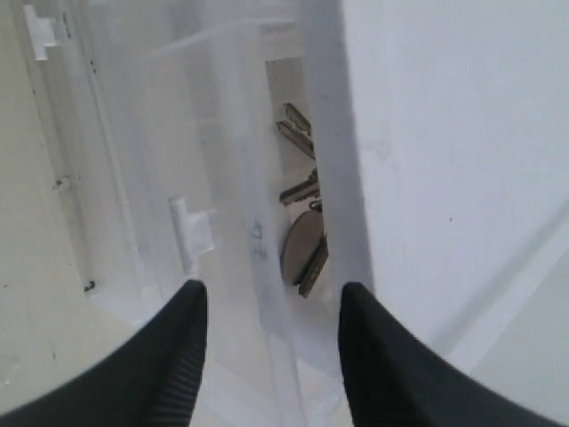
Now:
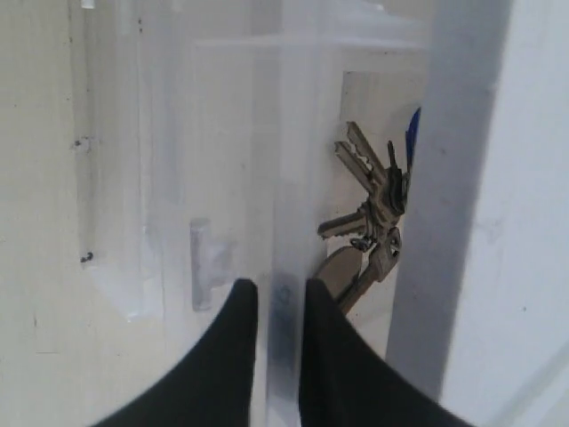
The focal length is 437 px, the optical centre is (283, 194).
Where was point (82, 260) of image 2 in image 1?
[85, 289]
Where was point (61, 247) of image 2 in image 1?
[63, 281]
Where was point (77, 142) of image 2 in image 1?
[58, 182]
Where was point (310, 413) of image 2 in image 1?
on the gripper
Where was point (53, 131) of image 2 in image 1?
[34, 176]
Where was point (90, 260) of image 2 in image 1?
[92, 288]
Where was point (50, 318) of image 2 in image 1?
[66, 349]
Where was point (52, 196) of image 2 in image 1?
[45, 235]
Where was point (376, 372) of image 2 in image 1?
on the gripper
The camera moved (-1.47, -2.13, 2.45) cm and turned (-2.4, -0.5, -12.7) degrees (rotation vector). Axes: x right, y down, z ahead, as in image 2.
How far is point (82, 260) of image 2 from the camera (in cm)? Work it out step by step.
Match in image 1: (85, 289)
Lens distortion: small
Without the rotation = (85, 289) rotated by (2.4, 0.5, 12.7) degrees = (77, 225)
Shift in y = 225 - 260 = -35 px
Pixels from centre = 225 - 194 = 31 px
Depth = (focal length * move down - pixels from centre * move ahead) / shift = (437 * (-2.13) - 31 * 2.45) / (-35) = (-930.81 - 75.95) / (-35) = -1006.76 / (-35) = 28.8 cm
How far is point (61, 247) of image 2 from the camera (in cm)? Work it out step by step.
Match in image 1: (63, 281)
Lens distortion: small
Without the rotation = (63, 281) rotated by (2.4, 0.5, 12.7) degrees = (57, 212)
Shift in y = 212 - 247 = -35 px
Pixels from centre = 212 - 194 = 18 px
Depth = (focal length * move down - pixels from centre * move ahead) / shift = (437 * (-2.13) - 18 * 2.45) / (-35) = (-930.81 - 44.1) / (-35) = -974.91 / (-35) = 27.9 cm
